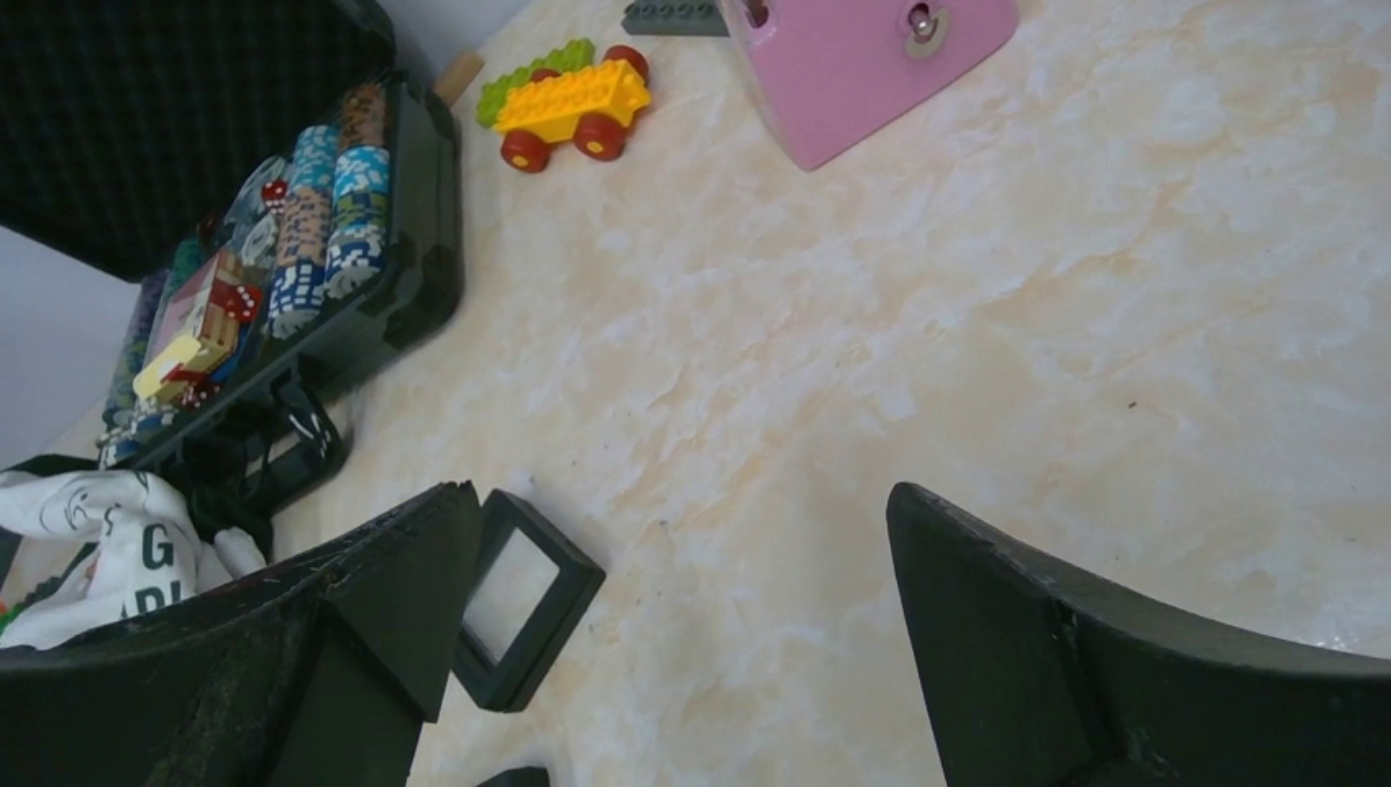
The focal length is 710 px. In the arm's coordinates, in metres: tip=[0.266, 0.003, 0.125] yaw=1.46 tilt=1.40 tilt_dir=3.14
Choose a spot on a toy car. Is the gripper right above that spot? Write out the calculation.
Toy car: pixel (565, 107)
Where the gripper would land: (875, 603)
Error right in the image ≈ -0.134 m
Error up in the image ≈ 0.290 m
Image right, in the arm's axes = (cos(yaw), sin(yaw)) = (cos(1.46), sin(1.46)) = (0.111, 0.994)
Image up, in the arm's axes = (-sin(yaw), cos(yaw)) = (-0.994, 0.111)
Move = error right × image right + error up × image up = -0.134 × (0.111, 0.994) + 0.290 × (-0.994, 0.111) = (-0.303, -0.101) m
Goal = tip + move = (0.266, 0.003) + (-0.303, -0.101) = (-0.037, -0.098) m
Distance to move = √((-0.303)² + (-0.101)²) = 0.319 m
Lined up (within 0.02 m)? 0.319 ≥ 0.02, so no
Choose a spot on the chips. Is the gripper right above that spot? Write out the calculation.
Chips: pixel (320, 205)
Where the gripper would land: (875, 603)
Error right in the image ≈ -0.311 m
Error up in the image ≈ 0.277 m
Image right, in the arm's axes = (cos(yaw), sin(yaw)) = (cos(1.46), sin(1.46)) = (0.111, 0.994)
Image up, in the arm's axes = (-sin(yaw), cos(yaw)) = (-0.994, 0.111)
Move = error right × image right + error up × image up = -0.311 × (0.111, 0.994) + 0.277 × (-0.994, 0.111) = (-0.310, -0.278) m
Goal = tip + move = (0.266, 0.003) + (-0.310, -0.278) = (-0.044, -0.275) m
Distance to move = √((-0.310)² + (-0.278)²) = 0.416 m
Lined up (within 0.02 m)? 0.416 ≥ 0.02, so no
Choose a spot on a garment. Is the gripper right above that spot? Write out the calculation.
Garment: pixel (100, 550)
Where the gripper would land: (875, 603)
Error right in the image ≈ -0.437 m
Error up in the image ≈ 0.068 m
Image right, in the arm's axes = (cos(yaw), sin(yaw)) = (cos(1.46), sin(1.46)) = (0.111, 0.994)
Image up, in the arm's axes = (-sin(yaw), cos(yaw)) = (-0.994, 0.111)
Move = error right × image right + error up × image up = -0.437 × (0.111, 0.994) + 0.068 × (-0.994, 0.111) = (-0.116, -0.427) m
Goal = tip + move = (0.266, 0.003) + (-0.116, -0.427) = (0.150, -0.424) m
Distance to move = √((-0.116)² + (-0.427)²) = 0.442 m
Lined up (within 0.02 m)? 0.442 ≥ 0.02, so no
